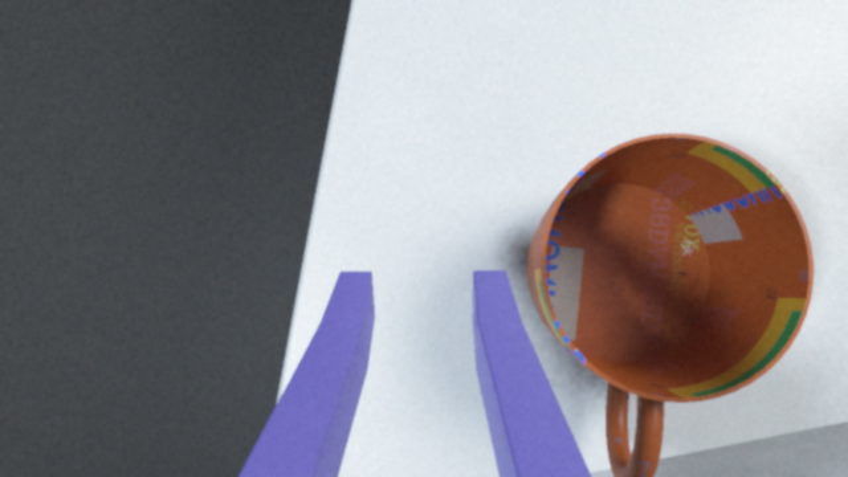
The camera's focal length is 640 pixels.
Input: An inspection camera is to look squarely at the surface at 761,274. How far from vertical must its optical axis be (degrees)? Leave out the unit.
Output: 87
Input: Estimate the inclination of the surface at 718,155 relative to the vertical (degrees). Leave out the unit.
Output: 1
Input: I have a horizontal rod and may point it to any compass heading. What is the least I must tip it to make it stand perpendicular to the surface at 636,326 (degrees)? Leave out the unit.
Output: 90
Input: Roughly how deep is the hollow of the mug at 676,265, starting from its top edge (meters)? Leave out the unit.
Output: 0.08
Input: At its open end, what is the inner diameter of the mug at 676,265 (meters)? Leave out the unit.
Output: 0.09
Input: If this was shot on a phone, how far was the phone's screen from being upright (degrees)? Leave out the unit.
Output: 85
